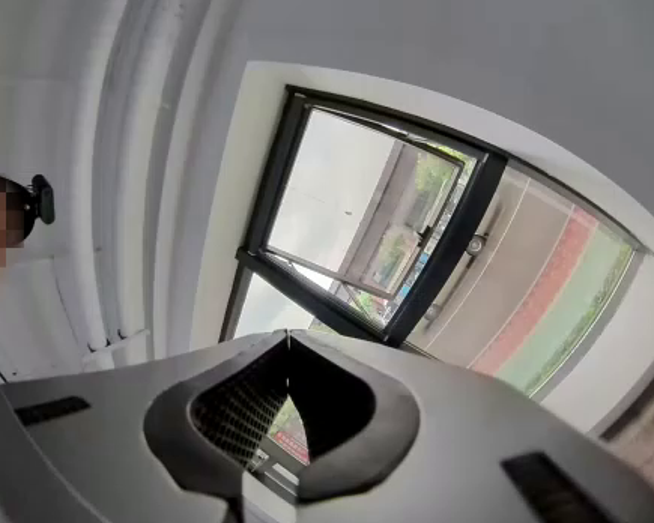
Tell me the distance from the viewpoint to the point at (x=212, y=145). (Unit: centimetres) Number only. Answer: 73.3
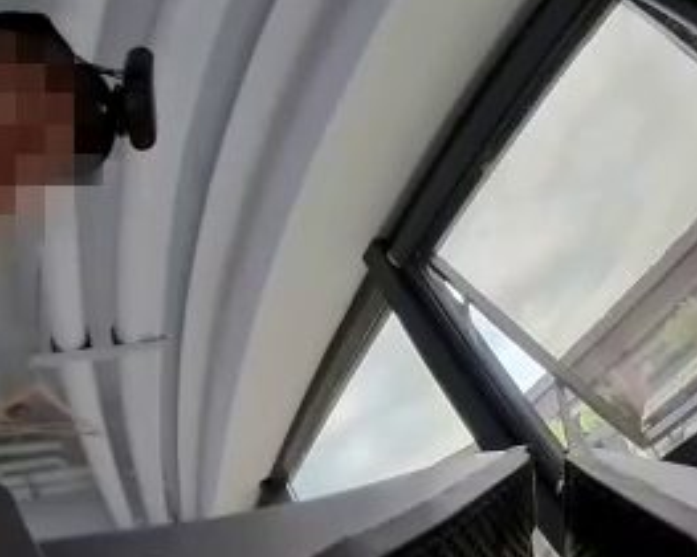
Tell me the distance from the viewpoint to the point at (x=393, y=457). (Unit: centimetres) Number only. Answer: 150.0
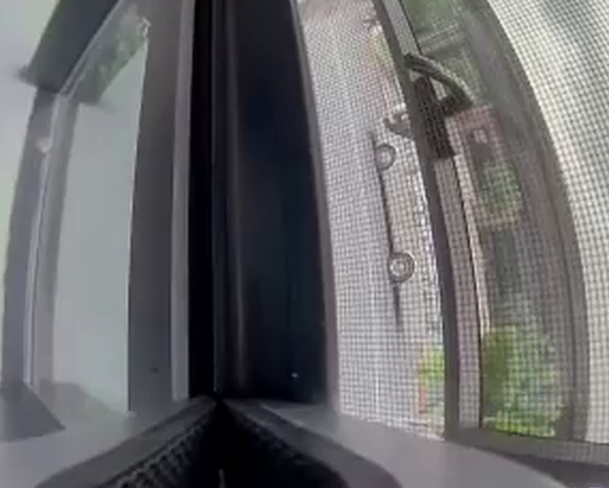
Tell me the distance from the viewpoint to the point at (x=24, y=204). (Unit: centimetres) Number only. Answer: 62.5
